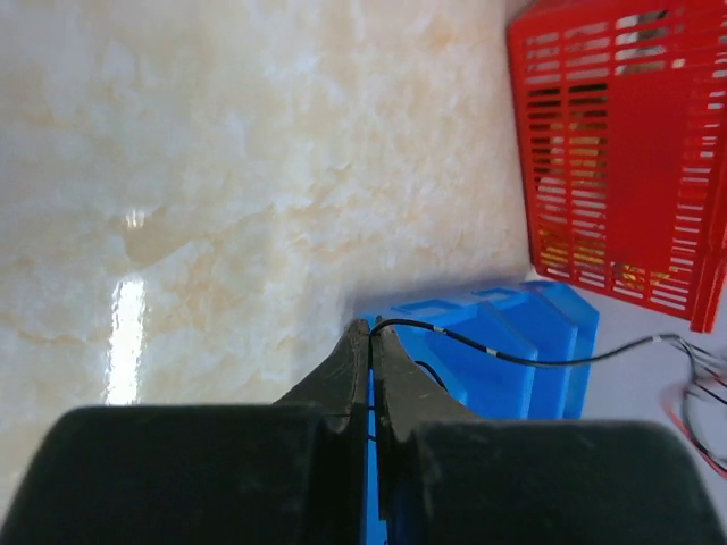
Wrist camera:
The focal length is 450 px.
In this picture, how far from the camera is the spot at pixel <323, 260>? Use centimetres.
Roughly 32.9 cm
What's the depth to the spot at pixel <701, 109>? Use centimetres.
Roughly 42.2 cm
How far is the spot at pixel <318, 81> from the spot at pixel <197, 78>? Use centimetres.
Roughly 9.1 cm
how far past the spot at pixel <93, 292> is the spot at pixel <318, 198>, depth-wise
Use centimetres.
Roughly 10.7 cm
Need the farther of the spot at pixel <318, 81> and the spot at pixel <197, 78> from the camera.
The spot at pixel <318, 81>
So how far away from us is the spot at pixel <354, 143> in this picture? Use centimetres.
Roughly 33.5 cm
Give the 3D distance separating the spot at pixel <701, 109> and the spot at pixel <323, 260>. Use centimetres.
Roughly 39.4 cm
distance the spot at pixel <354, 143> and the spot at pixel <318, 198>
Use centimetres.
Roughly 5.5 cm
